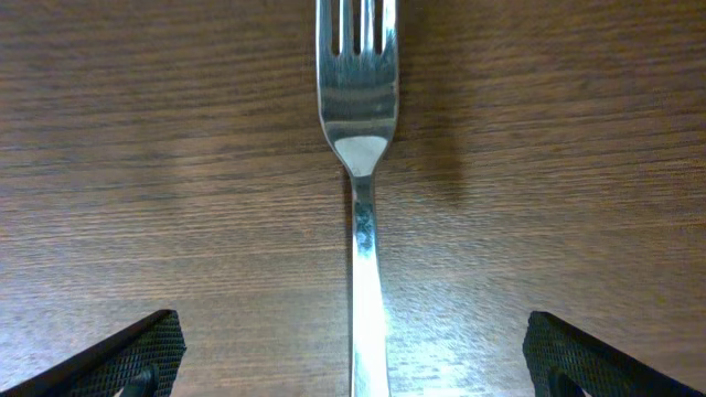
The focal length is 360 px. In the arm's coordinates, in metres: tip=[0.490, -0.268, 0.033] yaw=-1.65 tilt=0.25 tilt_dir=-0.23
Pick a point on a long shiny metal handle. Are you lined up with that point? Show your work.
Long shiny metal handle: pixel (368, 379)
Spot straight below the gripper: (346, 274)
Error right in the picture: about 0.009 m
Error up in the picture: about -0.043 m
Picture right, in the arm's axes = (cos(yaw), sin(yaw)) = (cos(-1.65), sin(-1.65)) = (-0.079, -0.997)
Picture up, in the arm's axes = (-sin(yaw), cos(yaw)) = (0.997, -0.079)
Move = error right * picture right + error up * picture up = 0.009 * (-0.079, -0.997) + (-0.043) * (0.997, -0.079) = (-0.044, -0.006) m
New position = tip + move = (0.490, -0.268) + (-0.044, -0.006) = (0.446, -0.274) m
Length of the move = sqrt((-0.044)^2 + (-0.006)^2) = 0.044 m
Lined up (within 0.02 m)? 0.044 >= 0.02, so no
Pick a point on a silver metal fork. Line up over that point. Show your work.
Silver metal fork: pixel (356, 76)
Spot straight below the gripper: (346, 274)
Error right in the picture: about 0.004 m
Error up in the picture: about 0.068 m
Picture right, in the arm's axes = (cos(yaw), sin(yaw)) = (cos(-1.65), sin(-1.65)) = (-0.079, -0.997)
Picture up, in the arm's axes = (-sin(yaw), cos(yaw)) = (0.997, -0.079)
Move = error right * picture right + error up * picture up = 0.004 * (-0.079, -0.997) + 0.068 * (0.997, -0.079) = (0.067, -0.009) m
New position = tip + move = (0.490, -0.268) + (0.067, -0.009) = (0.557, -0.277) m
Length of the move = sqrt(0.067^2 + (-0.009)^2) = 0.068 m
Lined up before moving (within 0.02 m)? 0.068 >= 0.02, so no
